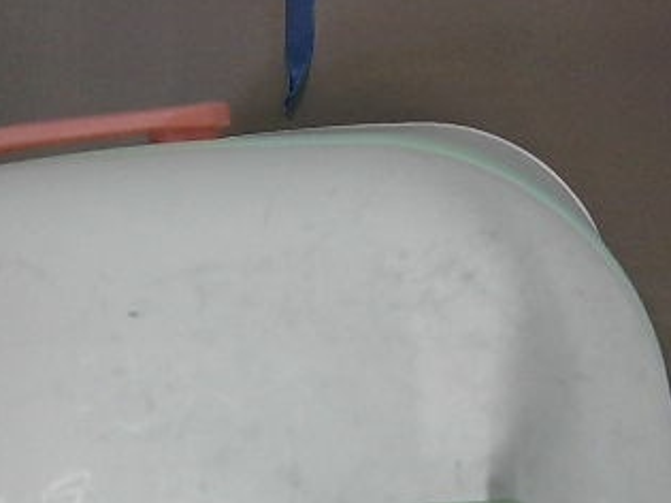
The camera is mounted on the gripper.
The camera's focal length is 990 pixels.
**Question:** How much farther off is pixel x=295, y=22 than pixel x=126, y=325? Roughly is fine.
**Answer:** 7 inches

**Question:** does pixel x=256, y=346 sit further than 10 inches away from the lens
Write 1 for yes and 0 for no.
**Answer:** 0

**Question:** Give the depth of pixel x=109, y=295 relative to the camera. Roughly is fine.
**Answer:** 7 inches

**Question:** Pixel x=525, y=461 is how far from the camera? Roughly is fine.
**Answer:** 6 inches

